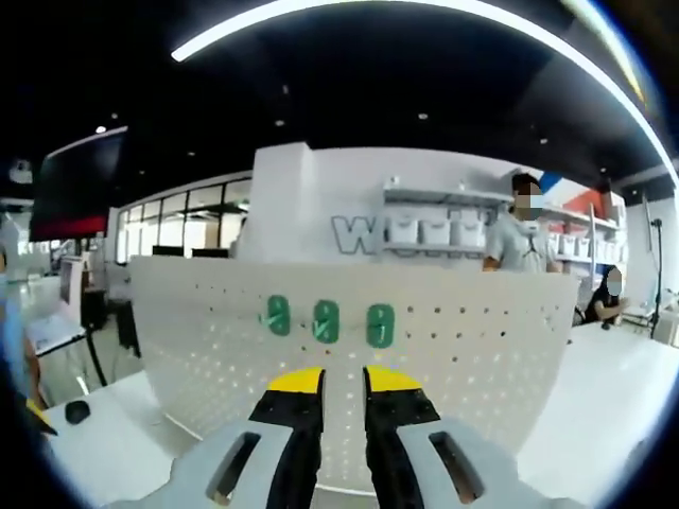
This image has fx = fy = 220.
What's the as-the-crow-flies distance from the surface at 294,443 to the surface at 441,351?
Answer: 0.19 m
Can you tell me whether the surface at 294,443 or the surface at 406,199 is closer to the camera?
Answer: the surface at 294,443
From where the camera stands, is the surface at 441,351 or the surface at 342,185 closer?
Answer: the surface at 441,351
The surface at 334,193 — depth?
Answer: 2.77 m
